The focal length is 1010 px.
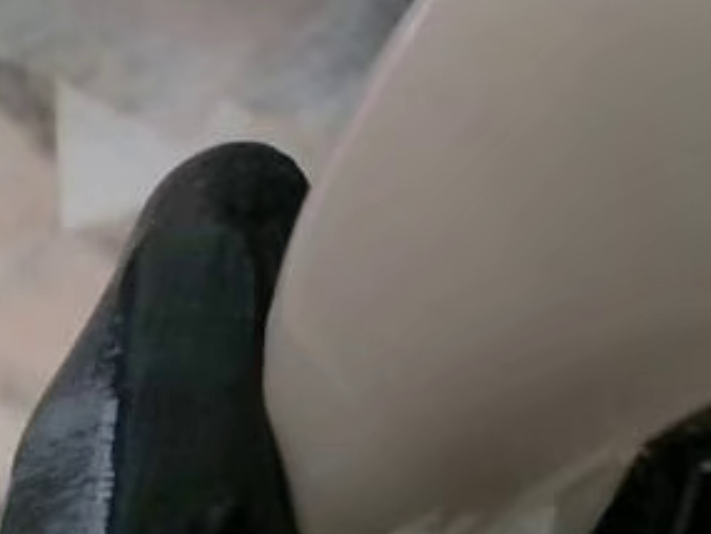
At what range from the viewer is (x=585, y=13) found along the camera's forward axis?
0.064m

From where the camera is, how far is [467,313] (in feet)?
0.254

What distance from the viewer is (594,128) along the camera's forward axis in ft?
0.218

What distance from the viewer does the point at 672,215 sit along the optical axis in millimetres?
68

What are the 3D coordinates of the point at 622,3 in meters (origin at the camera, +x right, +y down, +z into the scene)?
(0.016, -0.016, 0.062)

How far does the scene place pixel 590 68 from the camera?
65 mm

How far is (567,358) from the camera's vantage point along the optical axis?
77 millimetres

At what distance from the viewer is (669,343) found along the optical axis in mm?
75

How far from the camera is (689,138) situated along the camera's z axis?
0.064 metres

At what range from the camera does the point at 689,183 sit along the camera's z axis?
66 mm

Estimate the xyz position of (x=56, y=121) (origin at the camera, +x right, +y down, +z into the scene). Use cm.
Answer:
(-36.5, -17.9, 119.6)

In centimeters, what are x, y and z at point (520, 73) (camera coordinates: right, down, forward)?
(1.1, -1.3, 6.9)
